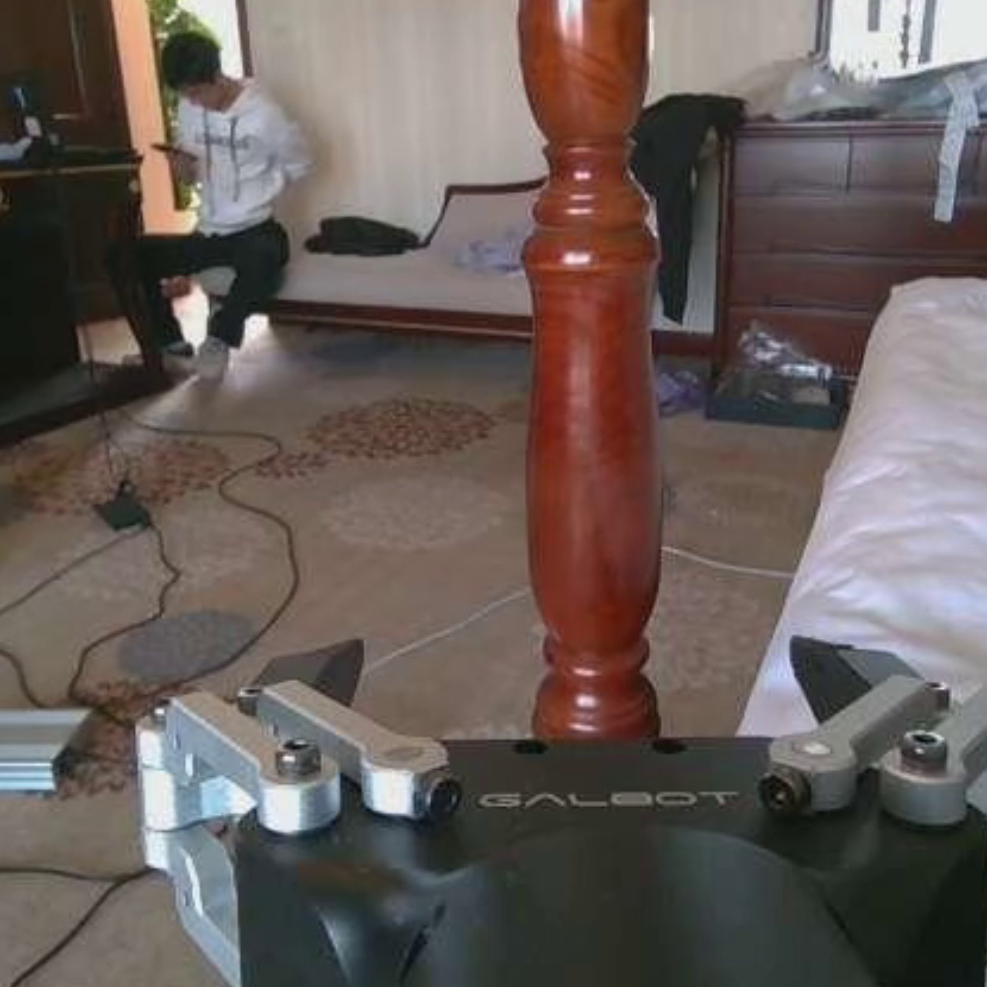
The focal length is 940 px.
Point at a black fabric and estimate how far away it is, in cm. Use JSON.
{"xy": [343, 234], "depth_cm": 387.0}
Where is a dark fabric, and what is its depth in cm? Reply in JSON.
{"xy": [671, 131], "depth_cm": 272.7}
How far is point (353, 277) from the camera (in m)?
3.50
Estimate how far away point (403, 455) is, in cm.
269.3
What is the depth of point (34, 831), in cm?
127.2
